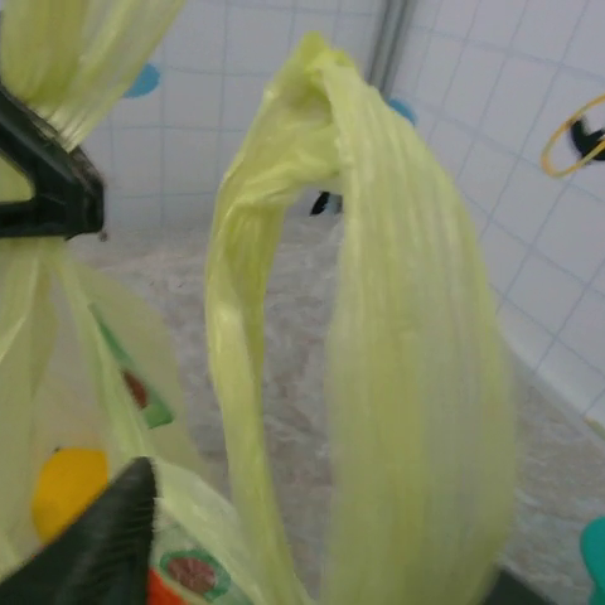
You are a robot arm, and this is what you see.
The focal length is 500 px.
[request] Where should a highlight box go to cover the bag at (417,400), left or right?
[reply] right
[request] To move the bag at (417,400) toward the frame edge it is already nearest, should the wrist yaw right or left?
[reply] left
